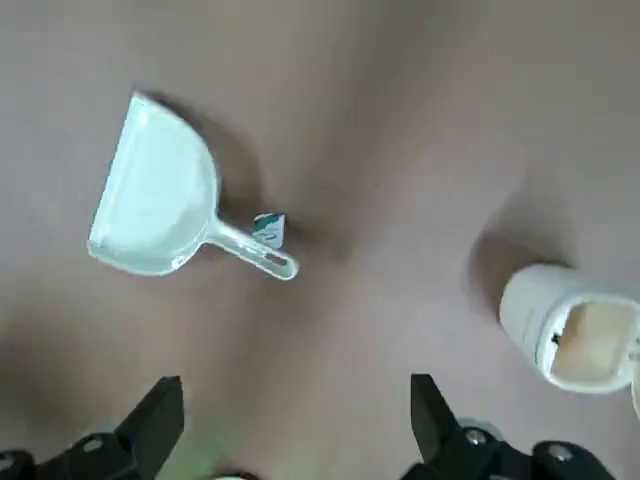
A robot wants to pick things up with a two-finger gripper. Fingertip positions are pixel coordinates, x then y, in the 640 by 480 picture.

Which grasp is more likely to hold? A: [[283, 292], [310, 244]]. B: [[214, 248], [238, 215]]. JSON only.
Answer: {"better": "B", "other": "off_balance"}

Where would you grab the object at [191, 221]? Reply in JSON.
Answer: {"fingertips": [[211, 253], [253, 216]]}

